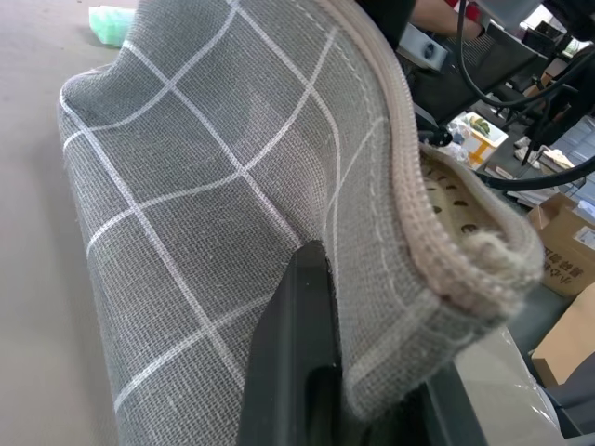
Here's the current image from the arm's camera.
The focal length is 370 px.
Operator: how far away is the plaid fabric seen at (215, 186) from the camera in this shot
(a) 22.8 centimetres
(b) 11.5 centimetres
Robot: (b)
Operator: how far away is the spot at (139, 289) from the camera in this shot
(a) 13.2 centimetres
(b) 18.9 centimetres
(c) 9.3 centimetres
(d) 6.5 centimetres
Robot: (c)
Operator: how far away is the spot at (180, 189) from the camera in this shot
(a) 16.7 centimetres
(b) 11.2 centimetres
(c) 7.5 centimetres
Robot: (b)
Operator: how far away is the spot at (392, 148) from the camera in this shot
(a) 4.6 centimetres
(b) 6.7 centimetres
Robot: (b)
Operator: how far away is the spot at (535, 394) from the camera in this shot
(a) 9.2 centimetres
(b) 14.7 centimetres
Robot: (b)
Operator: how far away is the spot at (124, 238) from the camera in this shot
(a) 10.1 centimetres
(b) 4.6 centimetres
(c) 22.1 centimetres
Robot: (a)
